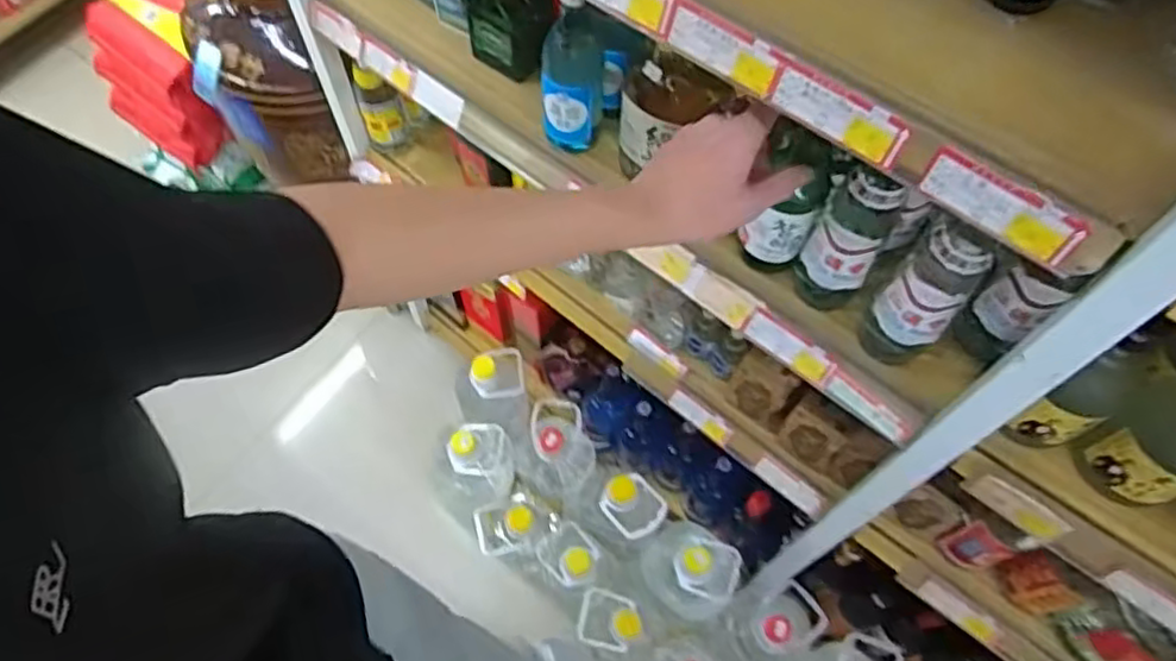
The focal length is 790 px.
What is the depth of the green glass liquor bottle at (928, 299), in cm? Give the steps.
Opposite edges: (971, 235), (872, 356)
True size ≈ 13.4 cm
Size in pixels = sqrt((971 - 872)^2 + (356 - 235)^2) = 156 px
Distance from the camera = focal length * true size / size in pixels = 790 * 13.4 / 156 = 67.9 cm
